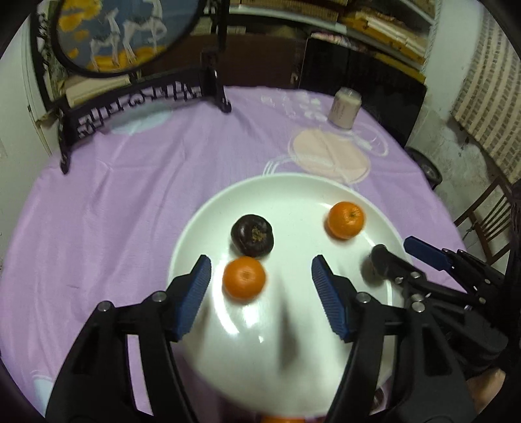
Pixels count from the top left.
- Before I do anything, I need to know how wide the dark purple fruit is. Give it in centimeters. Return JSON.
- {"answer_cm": 3.9}
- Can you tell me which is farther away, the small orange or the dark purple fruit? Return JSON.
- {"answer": "dark purple fruit"}
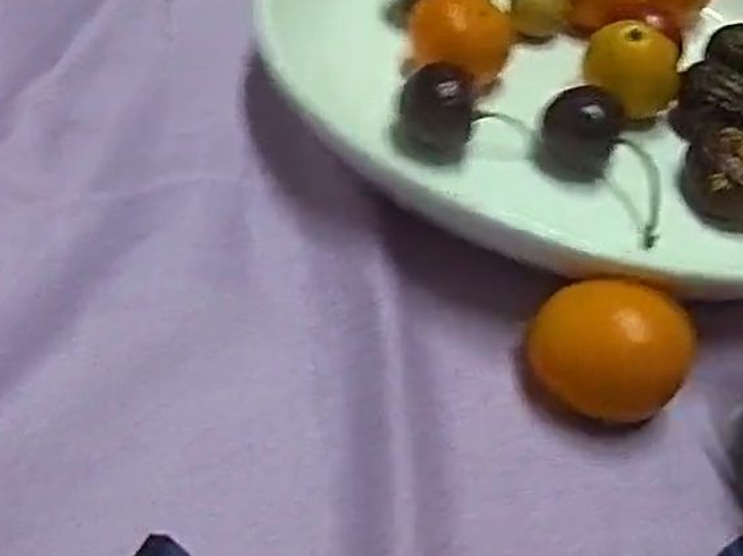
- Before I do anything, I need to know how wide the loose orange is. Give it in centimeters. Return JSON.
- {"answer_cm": 4.1}
